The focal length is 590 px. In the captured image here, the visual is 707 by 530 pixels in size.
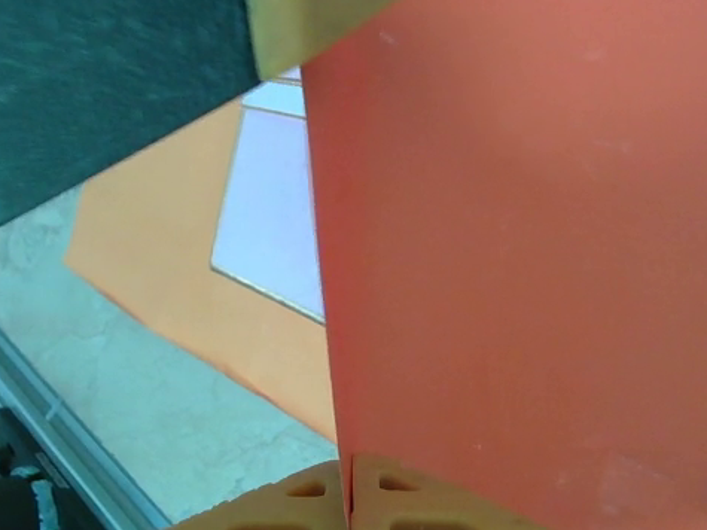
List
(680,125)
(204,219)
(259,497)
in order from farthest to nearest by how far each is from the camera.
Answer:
(204,219)
(680,125)
(259,497)

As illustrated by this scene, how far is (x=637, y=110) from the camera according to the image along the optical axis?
0.574 feet

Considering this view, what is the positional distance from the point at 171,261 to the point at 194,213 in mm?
32

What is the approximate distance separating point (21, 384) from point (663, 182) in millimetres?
461

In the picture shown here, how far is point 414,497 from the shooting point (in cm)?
7.6

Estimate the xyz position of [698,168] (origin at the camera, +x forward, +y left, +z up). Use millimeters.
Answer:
(166, -98, 27)

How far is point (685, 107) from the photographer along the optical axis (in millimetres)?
168

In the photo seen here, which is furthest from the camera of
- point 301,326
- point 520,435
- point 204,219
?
point 204,219

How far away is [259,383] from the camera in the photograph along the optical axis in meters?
0.277

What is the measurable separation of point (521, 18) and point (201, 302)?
0.203 meters

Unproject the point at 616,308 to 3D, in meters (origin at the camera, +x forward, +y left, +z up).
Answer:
(0.176, -0.080, -0.013)

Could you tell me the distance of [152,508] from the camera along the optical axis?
33.3cm

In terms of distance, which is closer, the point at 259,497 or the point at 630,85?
the point at 259,497

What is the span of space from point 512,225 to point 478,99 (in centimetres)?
4.5

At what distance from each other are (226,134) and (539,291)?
0.181 m

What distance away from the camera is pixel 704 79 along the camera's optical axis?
0.165 metres

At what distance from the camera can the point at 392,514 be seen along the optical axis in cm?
7.2

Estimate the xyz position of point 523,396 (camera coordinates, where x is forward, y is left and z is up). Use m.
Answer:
(0.189, -0.055, -0.043)

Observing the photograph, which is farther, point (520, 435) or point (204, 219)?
point (204, 219)

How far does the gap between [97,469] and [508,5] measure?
355mm

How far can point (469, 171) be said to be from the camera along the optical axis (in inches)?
7.88

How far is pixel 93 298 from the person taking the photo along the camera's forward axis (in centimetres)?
38.1

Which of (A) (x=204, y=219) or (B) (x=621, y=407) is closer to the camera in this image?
(B) (x=621, y=407)
